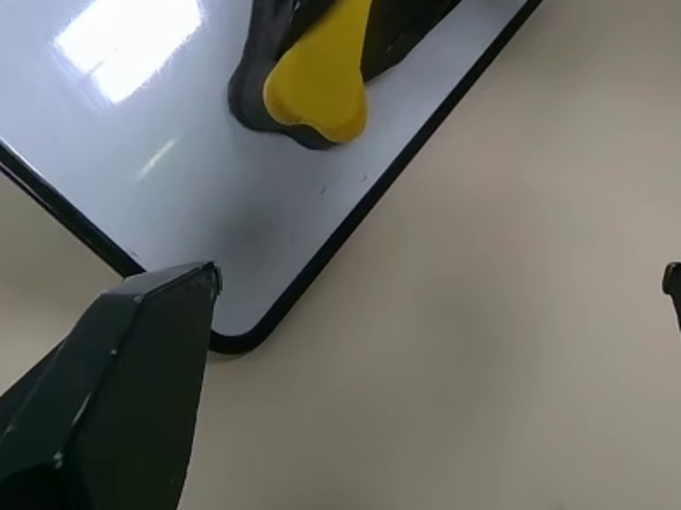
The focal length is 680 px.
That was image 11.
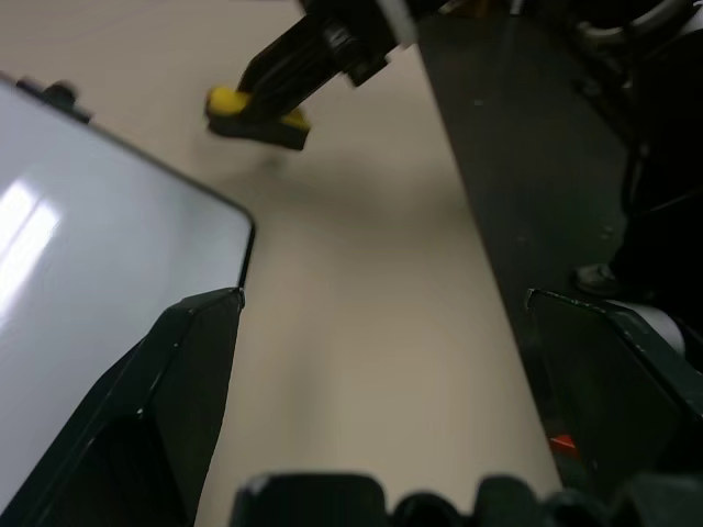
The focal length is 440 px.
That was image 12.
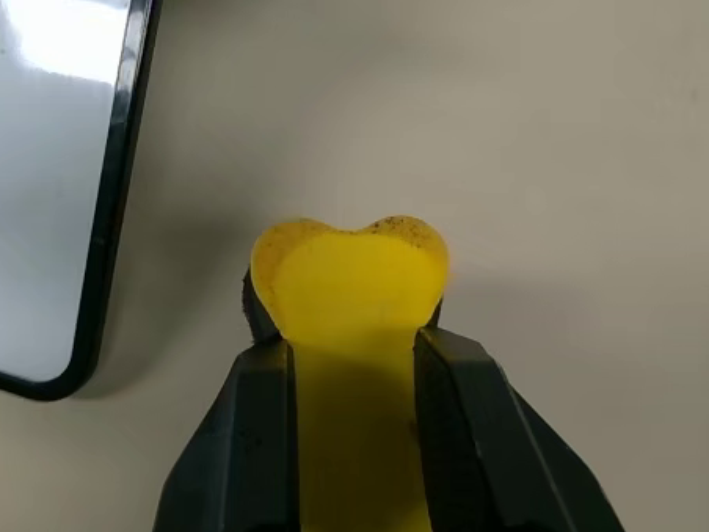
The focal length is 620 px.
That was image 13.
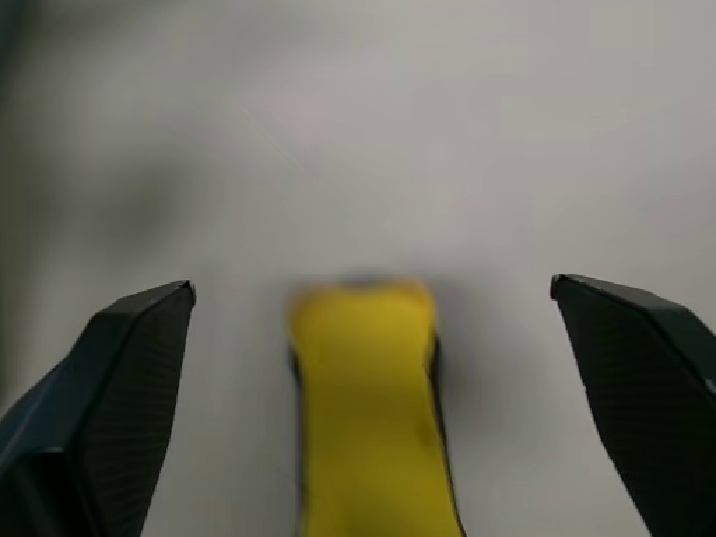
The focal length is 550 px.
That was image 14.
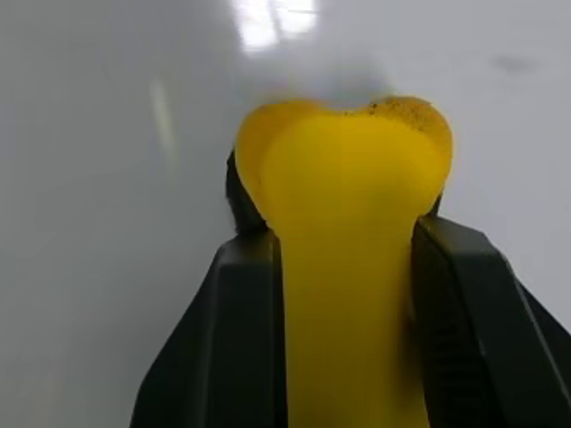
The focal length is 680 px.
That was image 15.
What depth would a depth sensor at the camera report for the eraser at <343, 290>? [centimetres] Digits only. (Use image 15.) 9.3
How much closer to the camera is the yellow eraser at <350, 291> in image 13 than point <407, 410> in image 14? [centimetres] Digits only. 3.1
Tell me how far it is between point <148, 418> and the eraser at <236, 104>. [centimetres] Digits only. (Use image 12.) 22.4
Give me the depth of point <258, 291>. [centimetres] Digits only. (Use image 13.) 9.6
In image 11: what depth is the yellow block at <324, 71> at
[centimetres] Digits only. 16.7
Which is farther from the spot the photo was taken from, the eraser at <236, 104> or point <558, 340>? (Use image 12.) eraser at <236, 104>
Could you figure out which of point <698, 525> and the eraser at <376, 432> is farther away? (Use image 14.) eraser at <376, 432>
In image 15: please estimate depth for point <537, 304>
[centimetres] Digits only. 7.6
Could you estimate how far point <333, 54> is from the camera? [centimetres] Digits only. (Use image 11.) 16.7
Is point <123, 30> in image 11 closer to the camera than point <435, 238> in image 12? yes
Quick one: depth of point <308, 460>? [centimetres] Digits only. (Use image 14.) 12.6
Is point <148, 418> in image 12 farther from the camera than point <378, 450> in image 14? no
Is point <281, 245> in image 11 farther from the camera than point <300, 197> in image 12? no
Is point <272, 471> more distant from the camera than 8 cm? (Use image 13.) no
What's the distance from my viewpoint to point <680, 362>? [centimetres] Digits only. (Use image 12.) 6.5
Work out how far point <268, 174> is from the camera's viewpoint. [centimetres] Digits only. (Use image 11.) 18.8
